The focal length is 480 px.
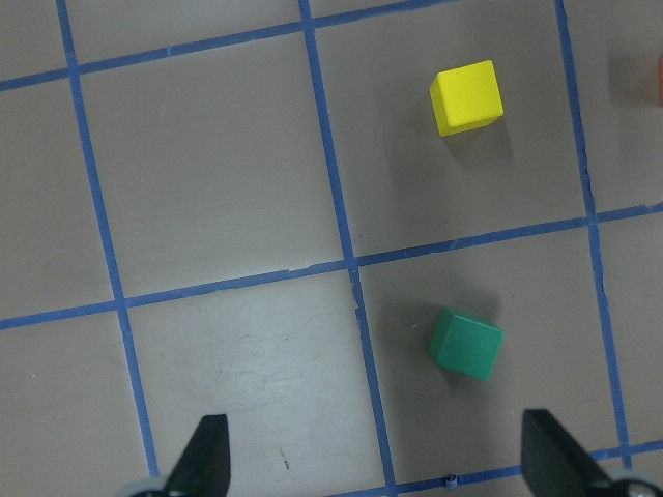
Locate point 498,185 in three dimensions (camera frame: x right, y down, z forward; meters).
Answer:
(0.161, -0.063, 0.470)

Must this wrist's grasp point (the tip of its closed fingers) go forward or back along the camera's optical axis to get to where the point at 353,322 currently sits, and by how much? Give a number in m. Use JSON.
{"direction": "forward", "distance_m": 0.319}

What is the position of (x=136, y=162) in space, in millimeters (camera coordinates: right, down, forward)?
(-196, -88, 476)

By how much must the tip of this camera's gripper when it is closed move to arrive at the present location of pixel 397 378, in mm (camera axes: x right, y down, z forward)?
(51, 71, 321)

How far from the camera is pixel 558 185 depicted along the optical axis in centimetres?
46.8

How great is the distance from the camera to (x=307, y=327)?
481mm

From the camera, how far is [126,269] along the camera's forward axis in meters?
0.482

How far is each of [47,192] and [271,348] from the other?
27.4 centimetres

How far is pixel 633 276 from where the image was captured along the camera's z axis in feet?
1.548

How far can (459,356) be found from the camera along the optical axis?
430 millimetres

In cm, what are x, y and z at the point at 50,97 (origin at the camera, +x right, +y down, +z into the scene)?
(-28.1, -15.1, 47.4)

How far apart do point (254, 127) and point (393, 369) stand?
27.6cm

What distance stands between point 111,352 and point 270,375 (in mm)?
163

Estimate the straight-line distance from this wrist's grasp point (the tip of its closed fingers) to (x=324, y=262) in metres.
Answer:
0.321

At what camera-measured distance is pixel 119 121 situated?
474mm

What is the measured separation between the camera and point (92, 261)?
482 mm

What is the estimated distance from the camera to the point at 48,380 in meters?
0.490

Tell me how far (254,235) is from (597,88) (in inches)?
14.27

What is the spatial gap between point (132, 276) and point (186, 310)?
2.53 inches

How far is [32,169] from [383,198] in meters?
0.351

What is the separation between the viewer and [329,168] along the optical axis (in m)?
0.472

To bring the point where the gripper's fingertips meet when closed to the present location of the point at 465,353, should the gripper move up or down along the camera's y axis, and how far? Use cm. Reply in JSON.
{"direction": "down", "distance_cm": 3.5}
